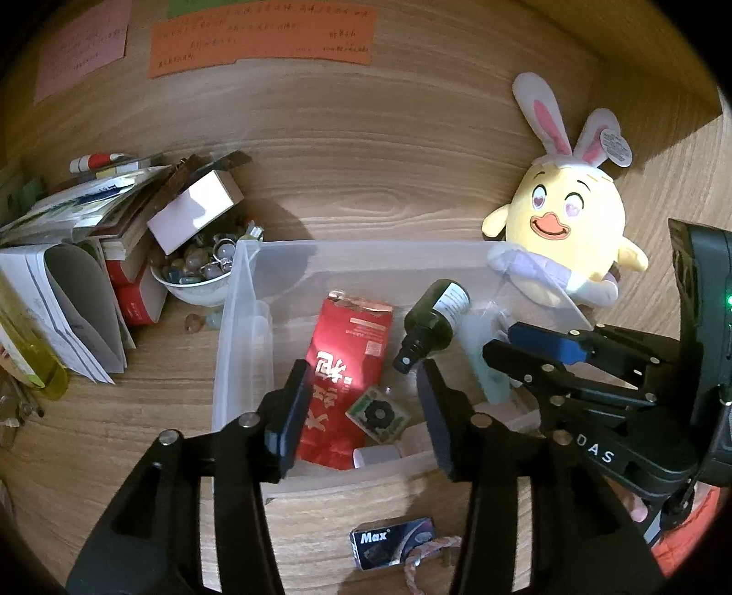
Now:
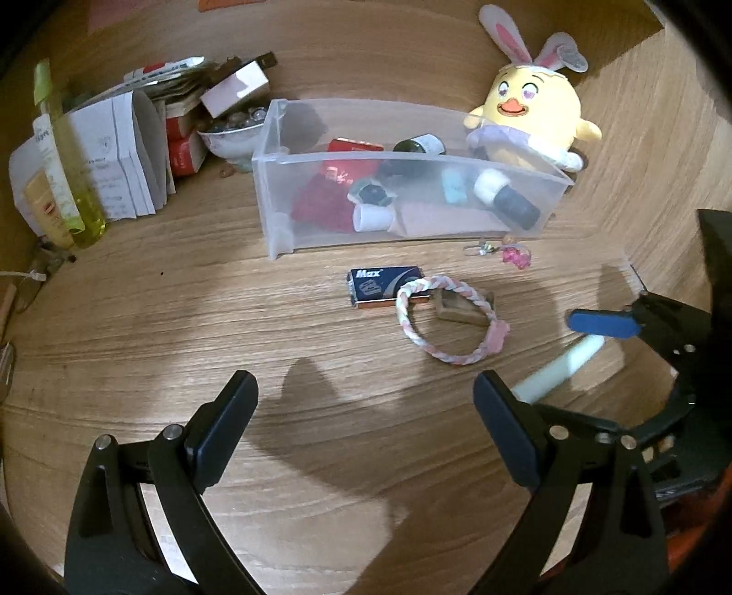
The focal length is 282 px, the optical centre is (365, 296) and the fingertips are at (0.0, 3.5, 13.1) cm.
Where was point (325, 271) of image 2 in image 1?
[323, 526]
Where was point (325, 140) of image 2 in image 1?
[315, 291]
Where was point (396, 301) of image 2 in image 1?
[403, 567]
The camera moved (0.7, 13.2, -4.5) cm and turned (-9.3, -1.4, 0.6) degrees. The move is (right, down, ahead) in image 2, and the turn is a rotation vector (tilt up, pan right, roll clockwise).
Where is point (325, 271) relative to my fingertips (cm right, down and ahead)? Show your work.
Match in image 1: (323, 526)
Lens distortion: too large to triangulate
Depth ~ 19.0 cm
Right of the camera = (x - centre x) * depth / focal length = (325 - 365) * 19.0 / 282 = -2.7 cm
Down from the camera = (y - centre y) * depth / focal length = (271 - 296) * 19.0 / 282 = -1.7 cm
From the fingertips = (right, down, depth) - fingertips = (-2.7, -1.7, 19.0) - (0.0, 3.5, 13.1) = (-2.7, -5.2, 5.9) cm
Would closing now pinch that exact spot? no
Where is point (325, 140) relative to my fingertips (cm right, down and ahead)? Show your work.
Match in image 1: (315, 291)
Lens distortion: too large to triangulate
Depth ~ 27.6 cm
Right of the camera ~ -4.5 cm
Down from the camera ~ -17.2 cm
From the fingertips = (right, down, depth) - fingertips = (-4.5, -17.2, 27.6) - (0.0, 3.5, 13.1) = (-4.5, -20.7, 14.5) cm
Would closing now pinch that exact spot? no
